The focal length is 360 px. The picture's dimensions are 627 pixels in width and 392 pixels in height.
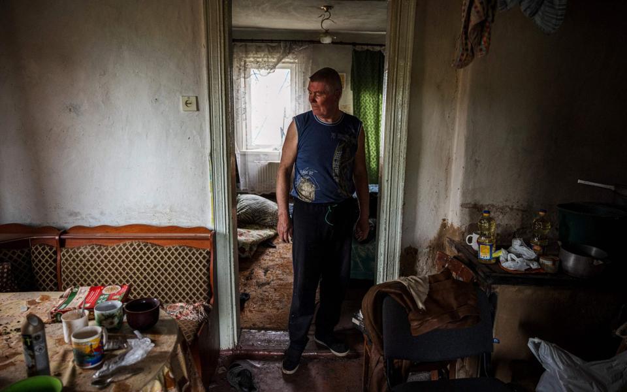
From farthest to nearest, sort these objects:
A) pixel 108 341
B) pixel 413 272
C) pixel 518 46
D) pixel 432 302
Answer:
pixel 413 272, pixel 518 46, pixel 432 302, pixel 108 341

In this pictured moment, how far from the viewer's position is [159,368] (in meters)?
1.15

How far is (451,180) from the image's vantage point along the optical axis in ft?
7.59

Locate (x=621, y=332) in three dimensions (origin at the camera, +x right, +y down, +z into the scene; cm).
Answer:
(133, 59, 156)

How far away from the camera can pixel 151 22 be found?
2.14 metres

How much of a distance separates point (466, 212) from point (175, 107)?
191 cm

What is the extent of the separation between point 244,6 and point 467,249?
437cm

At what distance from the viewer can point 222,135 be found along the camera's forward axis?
2223 millimetres

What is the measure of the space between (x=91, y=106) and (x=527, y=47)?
2615mm

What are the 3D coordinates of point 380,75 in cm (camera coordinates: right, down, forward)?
(116, -210, 627)

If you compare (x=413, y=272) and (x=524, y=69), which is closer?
(x=524, y=69)

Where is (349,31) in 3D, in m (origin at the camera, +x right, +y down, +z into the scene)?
(0.63, -2.86, 6.25)

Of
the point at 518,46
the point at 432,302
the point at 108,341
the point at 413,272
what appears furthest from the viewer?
the point at 413,272

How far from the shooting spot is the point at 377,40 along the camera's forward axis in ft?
21.0

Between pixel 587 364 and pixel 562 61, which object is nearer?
pixel 587 364

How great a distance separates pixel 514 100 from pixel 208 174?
75.0 inches

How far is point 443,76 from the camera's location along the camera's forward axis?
2.22 metres

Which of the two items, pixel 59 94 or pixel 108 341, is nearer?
pixel 108 341

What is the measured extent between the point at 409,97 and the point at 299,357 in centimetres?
177

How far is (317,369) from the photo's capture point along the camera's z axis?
2.33m

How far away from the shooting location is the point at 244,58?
6277 millimetres

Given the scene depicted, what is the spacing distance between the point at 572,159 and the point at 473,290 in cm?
128

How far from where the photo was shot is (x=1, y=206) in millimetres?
2332
